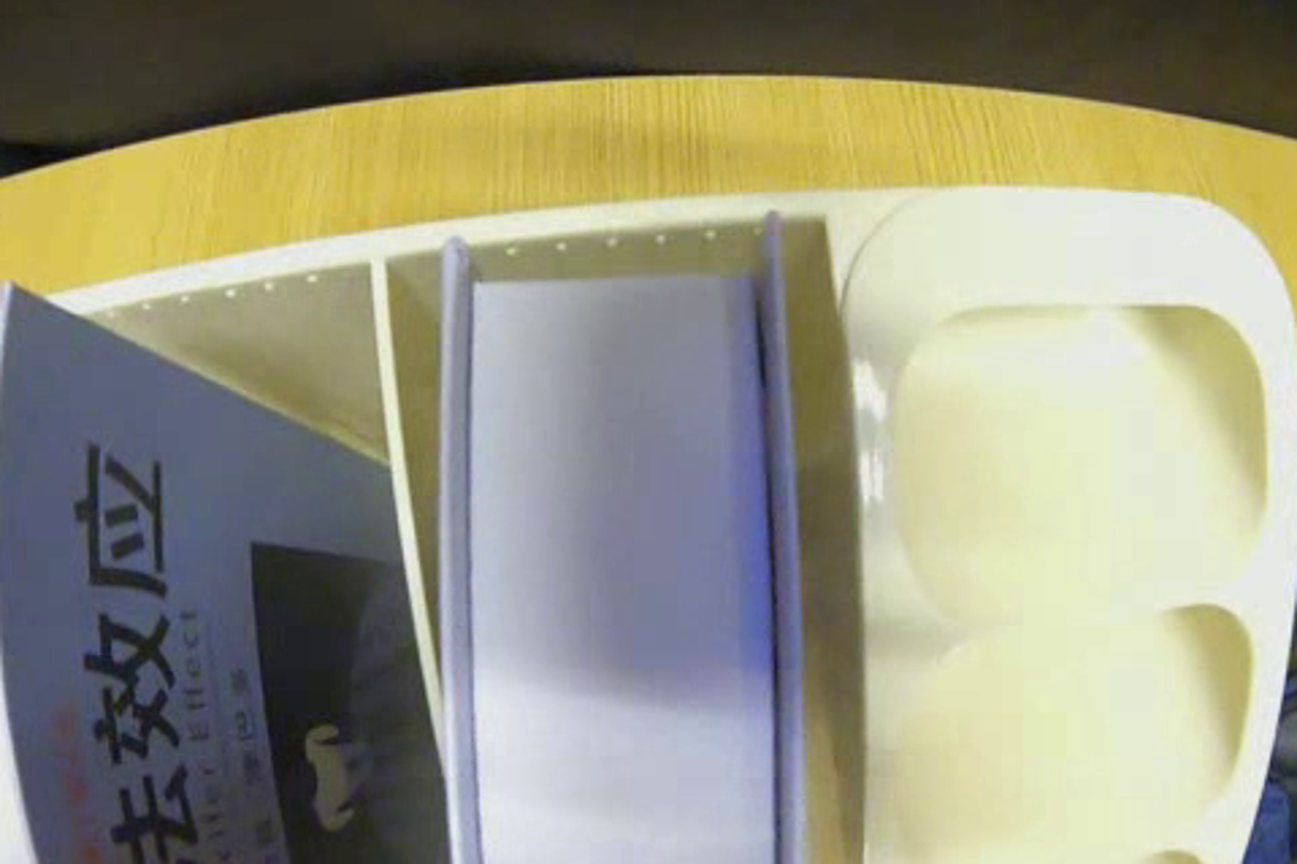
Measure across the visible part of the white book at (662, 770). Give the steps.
Actual size ≈ 4.1 cm
Edges: (449, 779), (800, 765)
Apparent size = √((800 - 449)² + (779 - 765)²) = 351 px
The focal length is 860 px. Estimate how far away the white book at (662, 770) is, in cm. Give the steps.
Depth = focal length × actual size / apparent size = 860 × 4.1 / 351 = 10.0 cm
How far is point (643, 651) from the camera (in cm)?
9.6
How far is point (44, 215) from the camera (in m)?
0.324
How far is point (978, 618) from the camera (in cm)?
14.2
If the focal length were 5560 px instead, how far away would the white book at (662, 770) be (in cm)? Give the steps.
Depth = focal length × actual size / apparent size = 5560 × 4.1 / 351 = 64.9 cm
